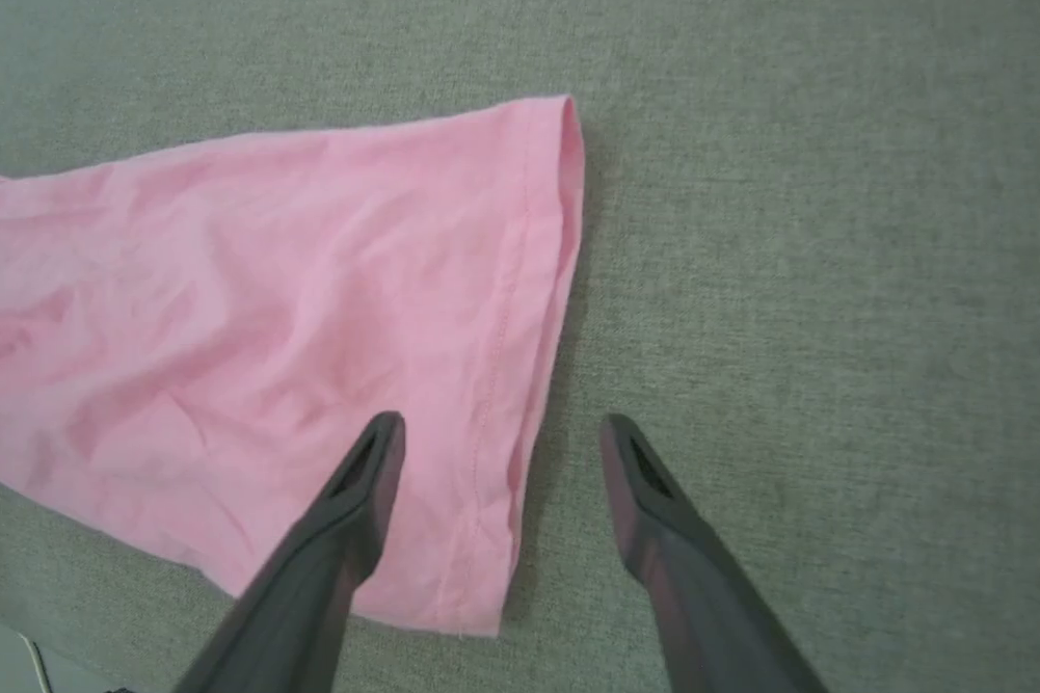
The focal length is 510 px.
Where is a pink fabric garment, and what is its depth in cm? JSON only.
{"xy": [137, 325], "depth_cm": 18.3}
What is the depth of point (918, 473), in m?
0.134
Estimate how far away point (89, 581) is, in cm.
20.8
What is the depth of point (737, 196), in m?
0.158
